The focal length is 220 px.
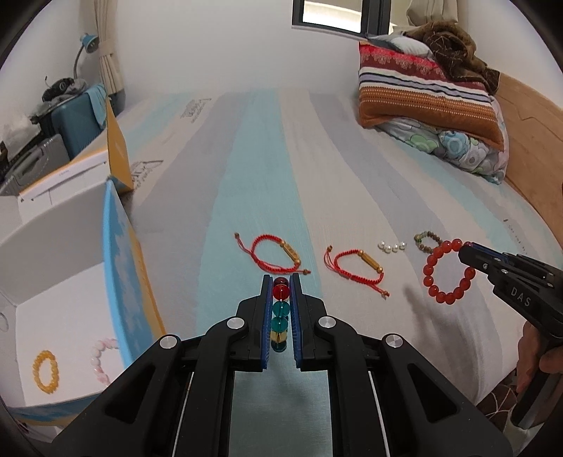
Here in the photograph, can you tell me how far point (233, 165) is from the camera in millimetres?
466

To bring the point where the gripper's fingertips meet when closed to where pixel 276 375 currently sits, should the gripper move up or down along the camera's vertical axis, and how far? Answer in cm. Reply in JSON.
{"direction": "down", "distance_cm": 11.0}

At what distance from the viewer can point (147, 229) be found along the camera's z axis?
0.999 ft

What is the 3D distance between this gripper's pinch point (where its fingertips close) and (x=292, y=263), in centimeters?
14.5

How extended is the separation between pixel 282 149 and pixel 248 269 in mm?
384

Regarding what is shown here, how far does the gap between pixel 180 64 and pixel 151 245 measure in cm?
110.6

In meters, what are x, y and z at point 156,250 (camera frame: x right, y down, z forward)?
(-0.179, 0.029, 0.276)

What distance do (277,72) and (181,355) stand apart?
1231 millimetres

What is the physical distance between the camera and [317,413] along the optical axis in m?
0.15

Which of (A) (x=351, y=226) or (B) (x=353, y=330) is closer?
(B) (x=353, y=330)

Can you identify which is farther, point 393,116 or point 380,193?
point 393,116

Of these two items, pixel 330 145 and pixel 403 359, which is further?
pixel 330 145

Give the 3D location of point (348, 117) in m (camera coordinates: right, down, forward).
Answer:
(0.300, -0.495, 0.823)

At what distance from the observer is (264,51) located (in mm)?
833

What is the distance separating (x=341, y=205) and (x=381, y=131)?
0.65 meters

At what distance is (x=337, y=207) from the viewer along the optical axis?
0.37 metres

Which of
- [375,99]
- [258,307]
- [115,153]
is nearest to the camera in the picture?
[258,307]

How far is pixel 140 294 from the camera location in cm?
17.6

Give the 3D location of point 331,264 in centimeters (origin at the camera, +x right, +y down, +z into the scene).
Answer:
(6.8, 4.4, 27.7)

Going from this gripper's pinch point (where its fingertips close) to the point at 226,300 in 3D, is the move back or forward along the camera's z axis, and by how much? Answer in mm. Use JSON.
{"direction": "forward", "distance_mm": 103}

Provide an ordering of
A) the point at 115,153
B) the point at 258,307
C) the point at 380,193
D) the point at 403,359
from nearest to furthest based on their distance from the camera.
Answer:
the point at 403,359 < the point at 258,307 < the point at 115,153 < the point at 380,193

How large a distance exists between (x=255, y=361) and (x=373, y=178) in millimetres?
498

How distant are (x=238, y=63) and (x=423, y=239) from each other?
1.14 m

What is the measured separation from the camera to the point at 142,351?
0.10m

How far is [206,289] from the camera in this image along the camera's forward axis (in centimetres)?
24.2

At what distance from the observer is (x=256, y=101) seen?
0.86 m

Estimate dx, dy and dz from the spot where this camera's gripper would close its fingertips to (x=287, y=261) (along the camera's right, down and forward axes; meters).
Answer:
(0.010, 0.004, 0.146)
